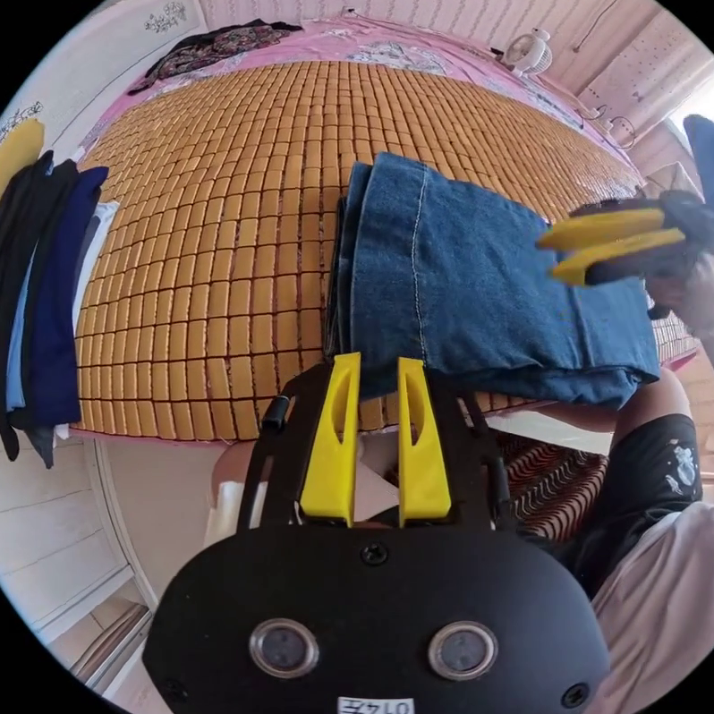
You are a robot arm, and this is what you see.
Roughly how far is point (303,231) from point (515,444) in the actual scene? 0.536 meters.
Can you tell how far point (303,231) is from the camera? 0.240 meters.
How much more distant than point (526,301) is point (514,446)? 0.220 meters.
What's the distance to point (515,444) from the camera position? 0.441 meters.
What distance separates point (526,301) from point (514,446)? 0.360 meters.
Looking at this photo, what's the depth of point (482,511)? 0.055 meters.
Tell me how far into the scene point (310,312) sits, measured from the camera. 0.226 meters.
